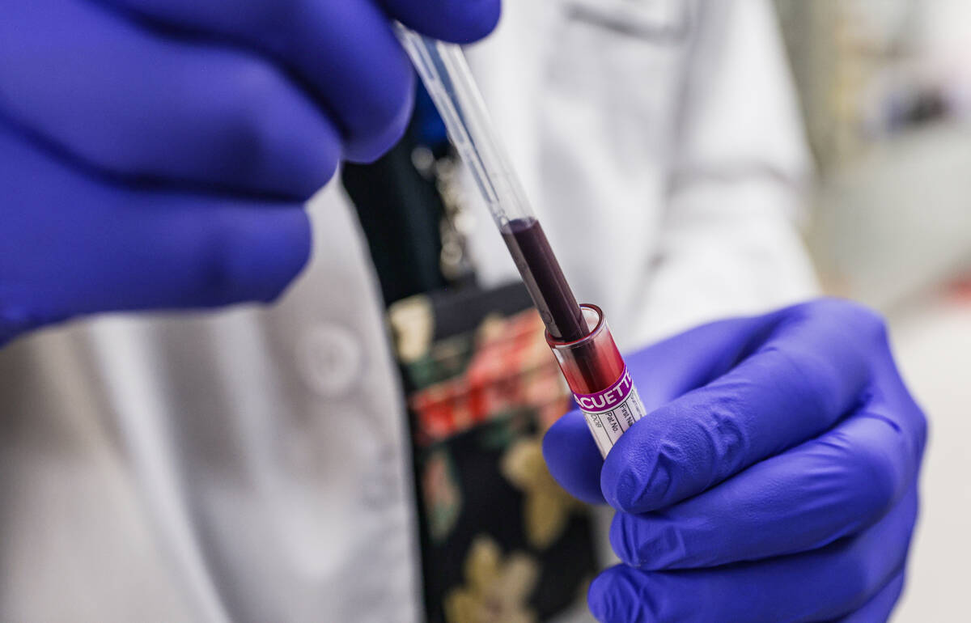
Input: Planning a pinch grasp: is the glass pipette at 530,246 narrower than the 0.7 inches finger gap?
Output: Yes.
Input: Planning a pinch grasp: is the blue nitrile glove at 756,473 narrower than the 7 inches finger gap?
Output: Yes.
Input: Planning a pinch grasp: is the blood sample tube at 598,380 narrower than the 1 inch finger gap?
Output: Yes.
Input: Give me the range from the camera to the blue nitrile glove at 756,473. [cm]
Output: About 20.2 centimetres.
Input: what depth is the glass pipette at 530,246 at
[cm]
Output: About 18.6 centimetres.
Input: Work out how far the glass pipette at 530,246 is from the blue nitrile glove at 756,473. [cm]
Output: About 7.2 centimetres.
